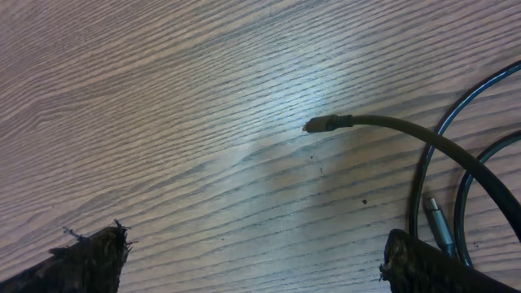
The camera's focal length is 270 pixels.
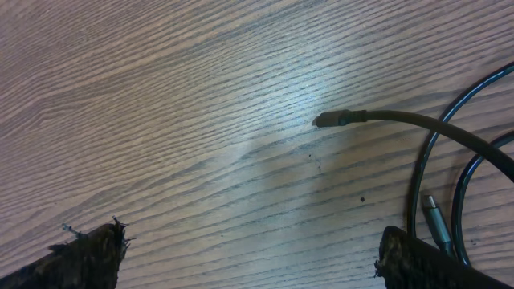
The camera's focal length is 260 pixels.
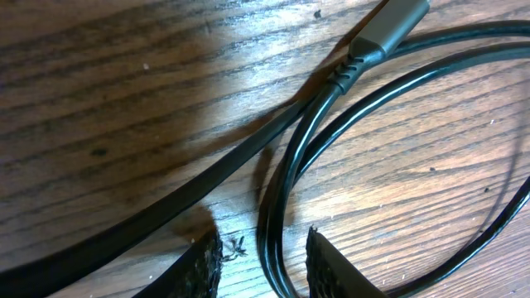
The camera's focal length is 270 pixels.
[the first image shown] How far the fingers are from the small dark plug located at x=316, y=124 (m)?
0.11 metres
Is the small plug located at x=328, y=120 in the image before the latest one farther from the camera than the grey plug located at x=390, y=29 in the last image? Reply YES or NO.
YES
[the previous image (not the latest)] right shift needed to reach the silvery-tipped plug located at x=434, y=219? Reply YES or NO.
YES
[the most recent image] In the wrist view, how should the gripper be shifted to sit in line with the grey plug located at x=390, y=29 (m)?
right: 0.04 metres; up: 0.07 metres
